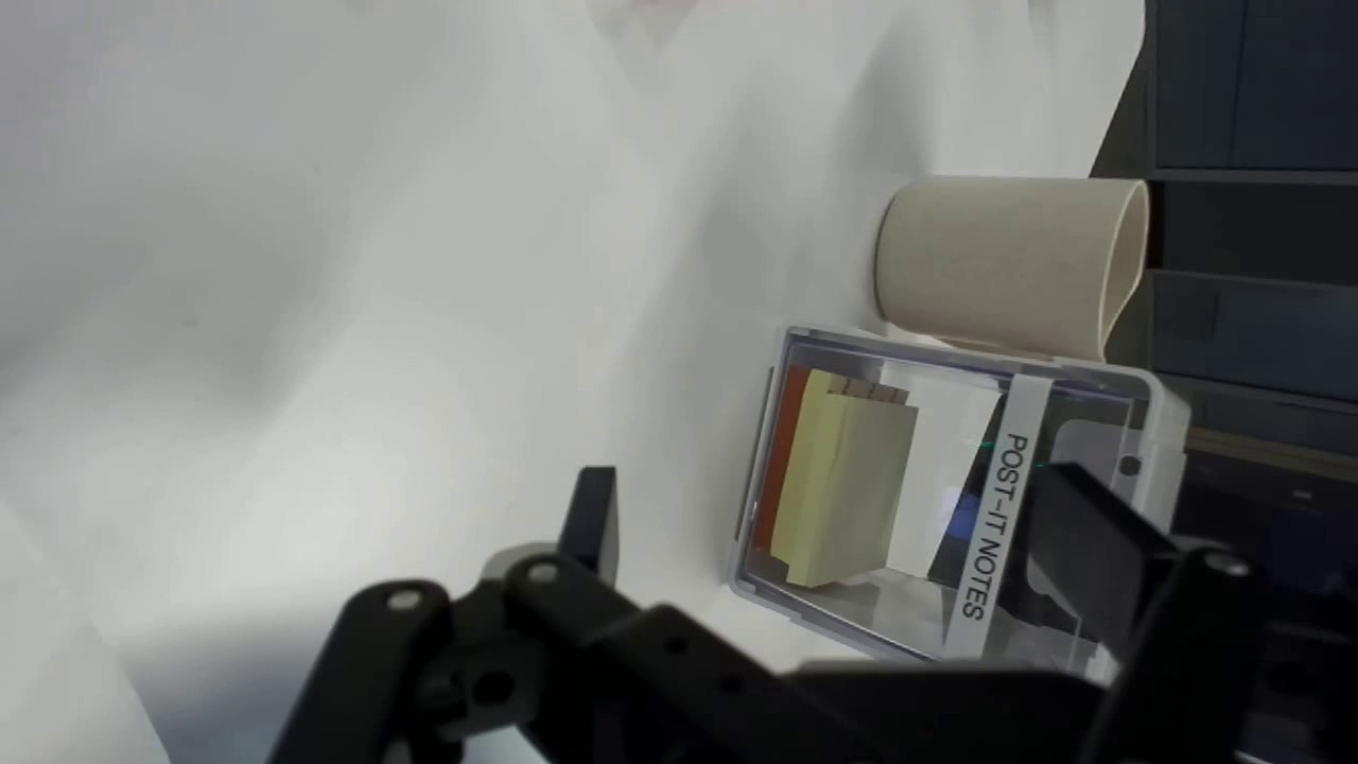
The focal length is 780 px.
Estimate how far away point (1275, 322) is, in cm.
437.0
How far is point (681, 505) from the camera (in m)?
0.290
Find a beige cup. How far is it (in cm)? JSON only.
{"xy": [1011, 253], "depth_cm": 33.1}
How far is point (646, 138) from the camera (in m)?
0.237
